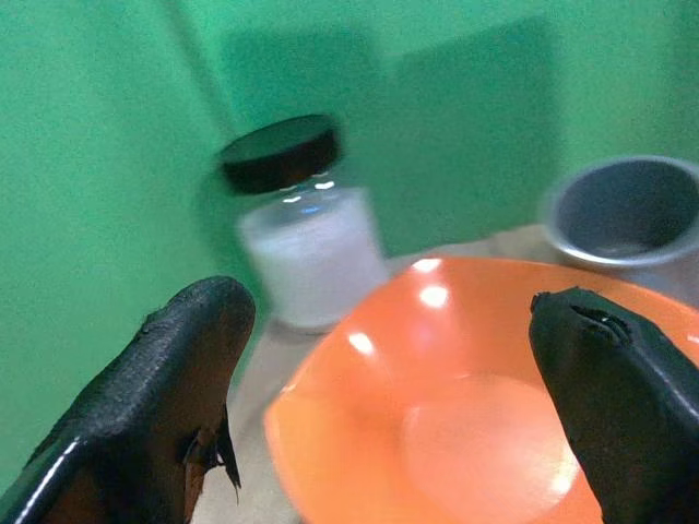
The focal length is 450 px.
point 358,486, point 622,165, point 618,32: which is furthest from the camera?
point 618,32

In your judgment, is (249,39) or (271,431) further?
(249,39)

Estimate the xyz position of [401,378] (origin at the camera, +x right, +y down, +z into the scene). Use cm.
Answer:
(3.0, 7.3, 27.8)

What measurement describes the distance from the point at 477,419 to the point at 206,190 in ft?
0.857

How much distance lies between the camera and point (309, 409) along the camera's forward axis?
0.800 feet

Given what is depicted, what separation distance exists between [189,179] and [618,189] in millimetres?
297

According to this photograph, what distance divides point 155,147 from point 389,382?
0.226 metres

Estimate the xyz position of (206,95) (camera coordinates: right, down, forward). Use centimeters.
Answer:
(-12.0, -13.7, 36.6)

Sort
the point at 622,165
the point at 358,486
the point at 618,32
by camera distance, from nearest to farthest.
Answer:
the point at 358,486 < the point at 622,165 < the point at 618,32

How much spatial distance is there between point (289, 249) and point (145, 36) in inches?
7.15

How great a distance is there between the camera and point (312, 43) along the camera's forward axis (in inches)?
13.63

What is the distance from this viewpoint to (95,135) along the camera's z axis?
10.42 inches

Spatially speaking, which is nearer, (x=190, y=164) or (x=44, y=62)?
(x=44, y=62)

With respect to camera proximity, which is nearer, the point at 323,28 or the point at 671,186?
the point at 671,186

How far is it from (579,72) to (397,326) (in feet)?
0.811

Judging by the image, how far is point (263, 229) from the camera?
33.2 centimetres

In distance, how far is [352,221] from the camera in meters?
0.347

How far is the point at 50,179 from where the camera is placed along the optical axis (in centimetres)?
23.4

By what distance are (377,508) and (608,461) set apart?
166 millimetres

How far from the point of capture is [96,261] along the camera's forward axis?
0.254 metres

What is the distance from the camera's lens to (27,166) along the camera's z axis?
8.79 inches

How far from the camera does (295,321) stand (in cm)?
37.3

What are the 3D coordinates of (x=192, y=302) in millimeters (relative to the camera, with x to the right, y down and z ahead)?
(-29, 7, 80)
